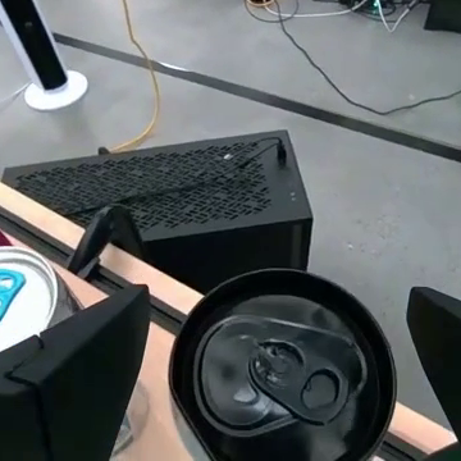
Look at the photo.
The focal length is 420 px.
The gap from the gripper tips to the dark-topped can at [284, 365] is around 1.6 cm.
